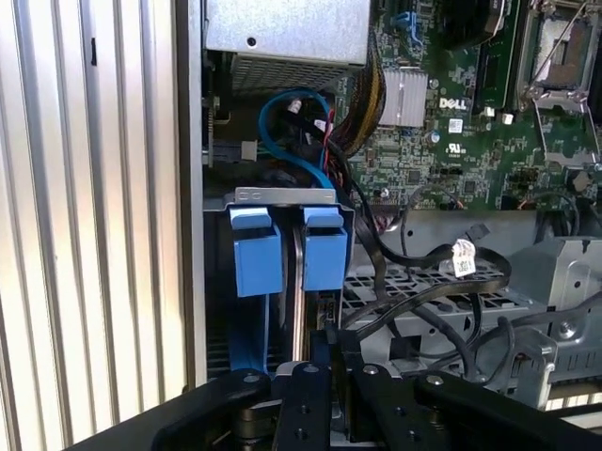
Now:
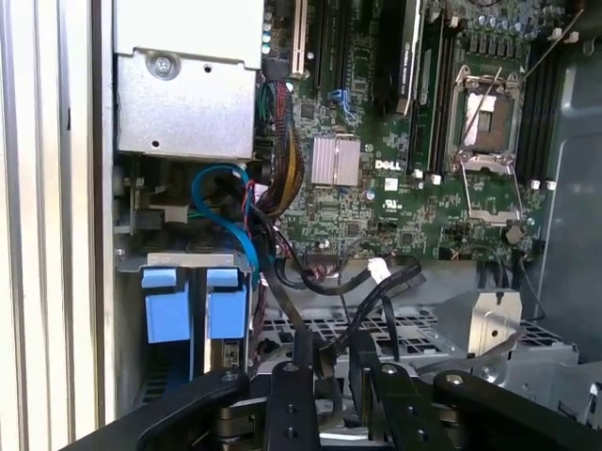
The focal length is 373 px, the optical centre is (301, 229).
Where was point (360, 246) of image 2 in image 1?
[421, 195]
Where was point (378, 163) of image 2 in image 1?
[443, 101]
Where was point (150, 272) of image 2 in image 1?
[239, 212]
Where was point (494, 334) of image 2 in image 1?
[576, 285]
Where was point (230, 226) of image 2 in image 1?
[306, 165]
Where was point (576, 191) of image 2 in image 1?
out of view
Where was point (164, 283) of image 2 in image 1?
[256, 223]
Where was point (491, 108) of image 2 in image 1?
[567, 37]
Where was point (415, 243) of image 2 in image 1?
[478, 192]
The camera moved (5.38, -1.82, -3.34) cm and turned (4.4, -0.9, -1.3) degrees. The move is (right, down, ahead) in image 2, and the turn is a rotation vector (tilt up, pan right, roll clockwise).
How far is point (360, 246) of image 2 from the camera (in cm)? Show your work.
In image 1: (421, 195)
Lens distortion: small
Corrected for the turn = (421, 195) rotated by (-4.4, 0.9, 1.3) degrees = (427, 226)
Shift in x = 427 − 360 = 67 px
Pixels from centre = 427 − 301 = 126 px
Depth = (focal length × move right − pixels from centre × move ahead) / shift = (373 × 5.38 − 126 × (-3.34)) / 67 = (2006.74 − (-420.84)) / 67 = 2427.58 / 67 = 36.2 cm
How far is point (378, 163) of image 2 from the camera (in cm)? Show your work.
In image 1: (443, 101)
Lens distortion: small
Corrected for the turn = (443, 101) rotated by (-4.4, 0.9, 1.3) degrees = (449, 135)
Shift in x = 449 − 378 = 71 px
Pixels from centre = 449 − 301 = 148 px
Depth = (focal length × move right − pixels from centre × move ahead) / shift = (373 × 5.38 − 148 × (-3.34)) / 71 = (2006.74 − (-494.32)) / 71 = 2501.06 / 71 = 35.2 cm
